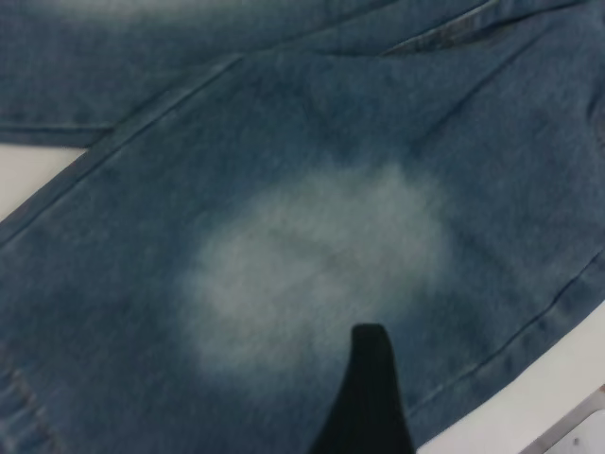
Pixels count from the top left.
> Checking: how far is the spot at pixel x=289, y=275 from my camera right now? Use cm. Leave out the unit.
25.8
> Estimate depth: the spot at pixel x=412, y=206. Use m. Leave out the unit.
0.284
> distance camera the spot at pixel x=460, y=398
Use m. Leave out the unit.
0.293
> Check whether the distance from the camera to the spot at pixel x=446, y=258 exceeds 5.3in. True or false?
True
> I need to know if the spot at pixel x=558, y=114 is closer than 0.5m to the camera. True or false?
True
